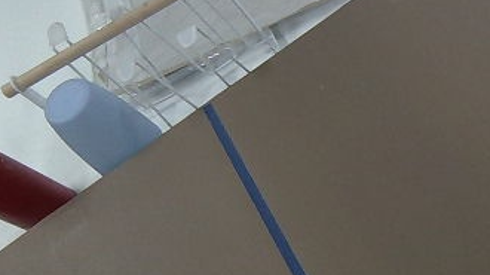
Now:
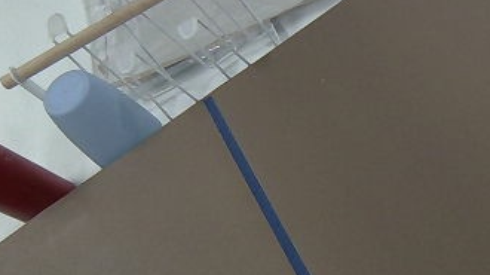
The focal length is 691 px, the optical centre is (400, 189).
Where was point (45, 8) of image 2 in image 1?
[45, 16]
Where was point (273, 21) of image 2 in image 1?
[272, 28]
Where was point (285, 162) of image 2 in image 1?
[285, 169]
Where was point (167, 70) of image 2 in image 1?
[166, 78]
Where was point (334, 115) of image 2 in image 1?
[333, 122]
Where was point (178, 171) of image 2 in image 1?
[178, 178]
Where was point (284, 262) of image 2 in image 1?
[283, 268]
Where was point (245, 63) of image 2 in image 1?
[244, 70]
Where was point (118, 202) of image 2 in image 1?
[118, 210]
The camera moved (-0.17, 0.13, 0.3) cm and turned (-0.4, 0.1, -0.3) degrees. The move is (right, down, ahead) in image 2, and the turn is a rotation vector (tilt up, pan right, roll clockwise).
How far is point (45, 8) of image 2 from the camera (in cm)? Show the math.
In image 1: (45, 16)
Lens distortion: small
With the camera's turn undone = (45, 16) rotated by (0.4, -0.1, 0.3) degrees = (44, 9)
Disparity in x = 44 - 45 = -1 px, too small to triangulate
Estimated depth ≈ 93.8 cm
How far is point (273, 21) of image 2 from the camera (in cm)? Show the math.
In image 1: (272, 28)
Lens distortion: small
With the camera's turn undone = (272, 28) rotated by (0.4, -0.1, 0.3) degrees = (271, 22)
Disparity in x = 271 - 273 = -2 px, too small to triangulate
Estimated depth ≈ 82.7 cm
